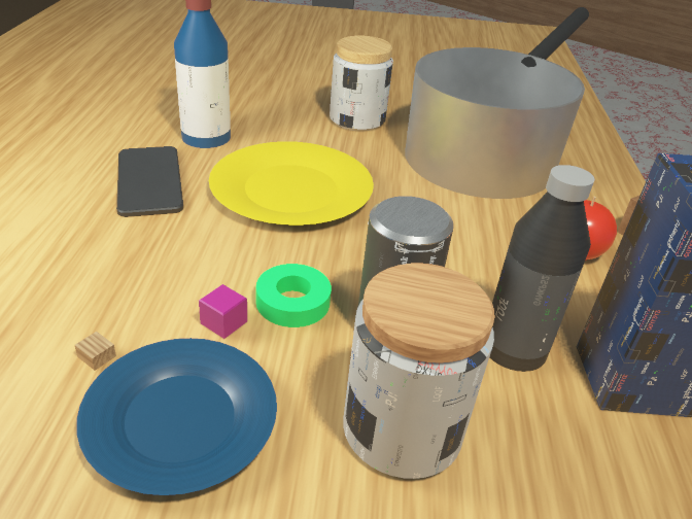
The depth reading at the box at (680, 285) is 43.9 cm.
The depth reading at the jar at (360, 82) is 84.2 cm.
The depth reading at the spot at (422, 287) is 41.3 cm.
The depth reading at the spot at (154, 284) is 59.2 cm.
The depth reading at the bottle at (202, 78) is 76.1 cm.
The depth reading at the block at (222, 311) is 52.7 cm.
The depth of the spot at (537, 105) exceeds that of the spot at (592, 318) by 31.9 cm.
